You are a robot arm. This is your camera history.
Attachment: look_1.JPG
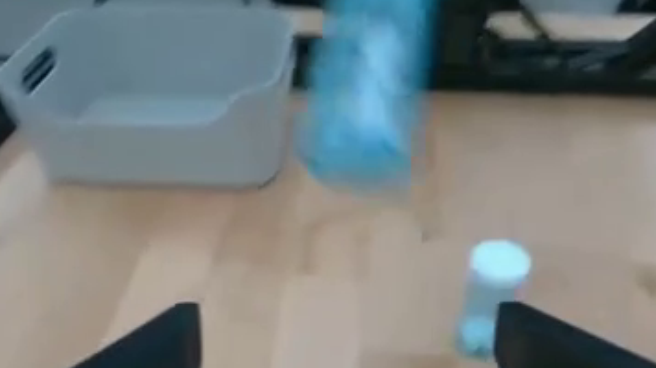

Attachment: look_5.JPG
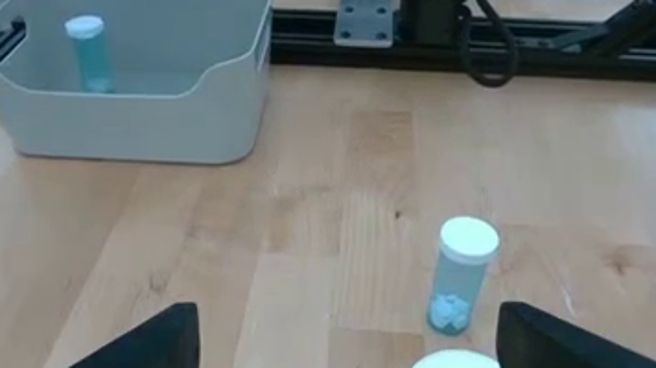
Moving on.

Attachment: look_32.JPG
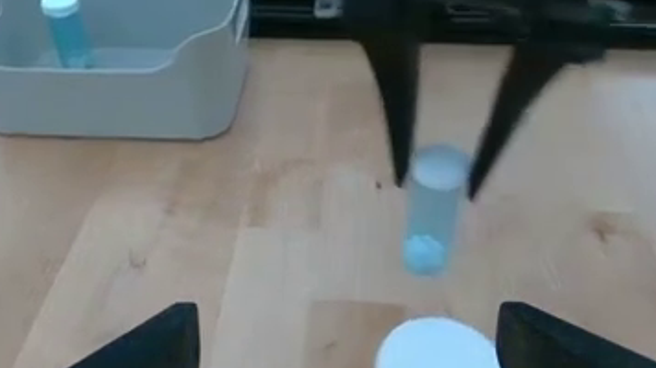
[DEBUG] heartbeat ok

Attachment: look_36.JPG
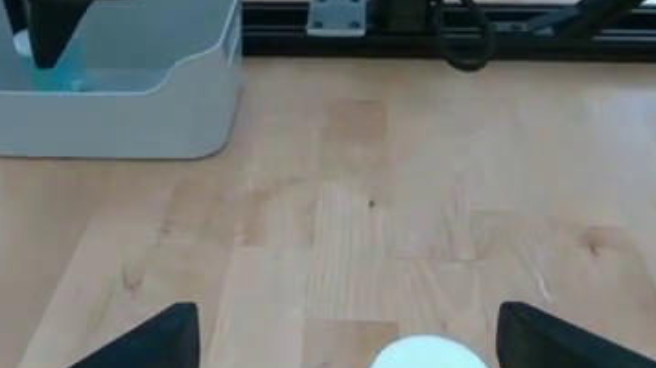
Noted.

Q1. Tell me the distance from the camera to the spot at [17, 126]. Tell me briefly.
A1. 39.0 cm.

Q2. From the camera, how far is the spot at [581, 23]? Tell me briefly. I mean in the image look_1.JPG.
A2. The depth is 63.5 cm.

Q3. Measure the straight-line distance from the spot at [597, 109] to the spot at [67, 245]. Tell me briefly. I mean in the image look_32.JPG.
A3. About 37.1 cm apart.

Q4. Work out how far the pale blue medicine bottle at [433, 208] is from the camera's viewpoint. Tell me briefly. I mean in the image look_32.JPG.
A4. I'd estimate 26.3 cm.

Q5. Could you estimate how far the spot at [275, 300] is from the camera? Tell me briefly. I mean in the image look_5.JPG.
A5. Estimated at 32.1 cm.

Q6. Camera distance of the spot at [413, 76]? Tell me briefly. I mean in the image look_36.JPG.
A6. 50.1 cm.

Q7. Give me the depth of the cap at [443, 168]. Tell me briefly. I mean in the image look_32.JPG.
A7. Roughly 25.7 cm.

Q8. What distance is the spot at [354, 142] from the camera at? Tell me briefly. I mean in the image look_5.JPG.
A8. It's 44.0 cm away.

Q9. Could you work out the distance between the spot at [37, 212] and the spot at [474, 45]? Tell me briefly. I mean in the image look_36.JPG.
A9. roughly 36.6 cm

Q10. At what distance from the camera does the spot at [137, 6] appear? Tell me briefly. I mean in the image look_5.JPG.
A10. 47.6 cm.

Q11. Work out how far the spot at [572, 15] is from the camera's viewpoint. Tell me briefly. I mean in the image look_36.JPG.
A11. Somewhere near 50.1 cm.

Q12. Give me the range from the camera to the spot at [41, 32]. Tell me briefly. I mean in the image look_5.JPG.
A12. Close to 46.7 cm.

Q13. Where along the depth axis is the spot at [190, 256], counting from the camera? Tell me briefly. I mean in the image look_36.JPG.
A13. Approximately 34.0 cm.

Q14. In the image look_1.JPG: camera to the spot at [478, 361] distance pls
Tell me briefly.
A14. About 30.3 cm.

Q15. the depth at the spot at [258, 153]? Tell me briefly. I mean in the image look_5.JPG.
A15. The camera is 42.6 cm from the spot at [258, 153].

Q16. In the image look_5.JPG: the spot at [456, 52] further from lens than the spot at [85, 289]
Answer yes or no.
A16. Yes.

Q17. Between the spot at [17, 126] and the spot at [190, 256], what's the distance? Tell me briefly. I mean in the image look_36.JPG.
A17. Just about 15.9 cm.

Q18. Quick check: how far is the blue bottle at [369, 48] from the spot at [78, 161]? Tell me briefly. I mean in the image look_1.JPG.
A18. Just about 33.7 cm.

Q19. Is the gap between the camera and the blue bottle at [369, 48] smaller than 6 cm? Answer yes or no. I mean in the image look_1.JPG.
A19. No.

